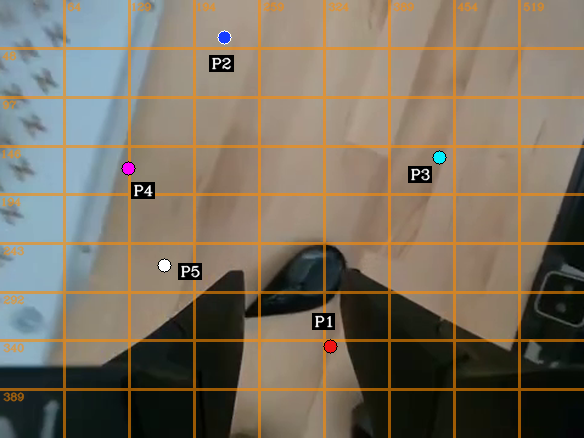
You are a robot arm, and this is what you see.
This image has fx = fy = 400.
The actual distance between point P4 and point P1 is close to 21.6 cm.
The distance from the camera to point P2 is 27.9 cm.
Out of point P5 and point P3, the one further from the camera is point P3.
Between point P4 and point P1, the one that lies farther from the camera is point P1.
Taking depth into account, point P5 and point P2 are 17.0 cm apart.
